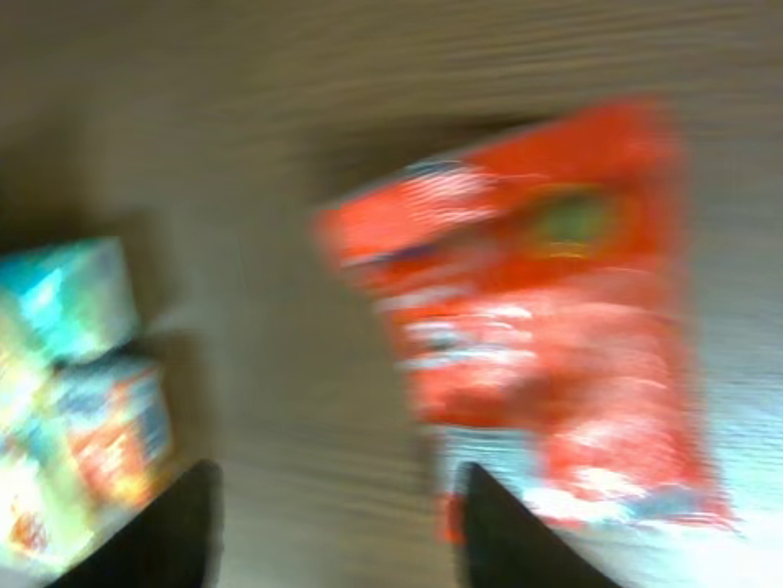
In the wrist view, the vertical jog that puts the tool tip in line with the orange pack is 11mm up.
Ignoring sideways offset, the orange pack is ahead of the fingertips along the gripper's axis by 97mm.
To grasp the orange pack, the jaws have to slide right.
